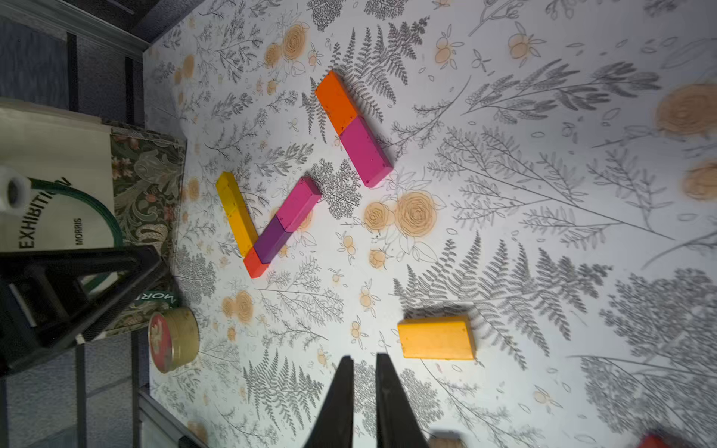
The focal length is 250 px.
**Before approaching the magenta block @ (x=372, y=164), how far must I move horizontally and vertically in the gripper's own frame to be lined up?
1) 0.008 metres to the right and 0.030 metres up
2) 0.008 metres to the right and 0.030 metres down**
1)

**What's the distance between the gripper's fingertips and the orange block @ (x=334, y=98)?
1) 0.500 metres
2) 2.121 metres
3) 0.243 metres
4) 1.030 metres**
3)

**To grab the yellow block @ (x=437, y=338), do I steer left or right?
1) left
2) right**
2)

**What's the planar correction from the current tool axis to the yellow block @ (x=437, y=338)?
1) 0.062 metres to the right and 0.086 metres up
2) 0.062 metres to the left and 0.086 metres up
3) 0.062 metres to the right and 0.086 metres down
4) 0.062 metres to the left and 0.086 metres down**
3)

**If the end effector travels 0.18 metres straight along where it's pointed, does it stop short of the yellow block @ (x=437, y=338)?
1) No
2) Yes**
1)

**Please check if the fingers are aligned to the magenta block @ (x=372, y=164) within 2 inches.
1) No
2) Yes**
2)

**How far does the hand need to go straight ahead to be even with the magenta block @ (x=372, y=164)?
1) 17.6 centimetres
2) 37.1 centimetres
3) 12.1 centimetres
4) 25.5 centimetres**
1)

